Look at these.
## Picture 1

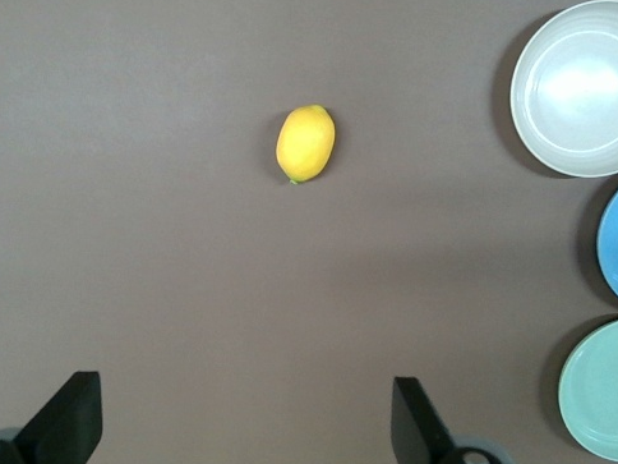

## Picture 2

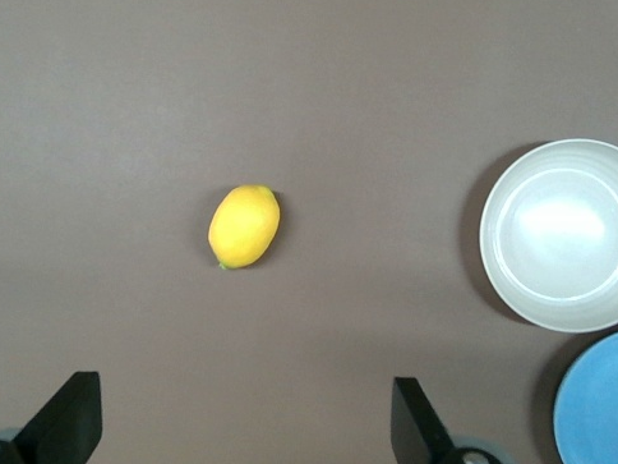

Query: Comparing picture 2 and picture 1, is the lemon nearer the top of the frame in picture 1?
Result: Yes
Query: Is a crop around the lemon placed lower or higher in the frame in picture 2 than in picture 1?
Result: Lower
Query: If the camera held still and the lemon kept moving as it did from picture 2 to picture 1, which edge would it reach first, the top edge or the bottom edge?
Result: The top edge
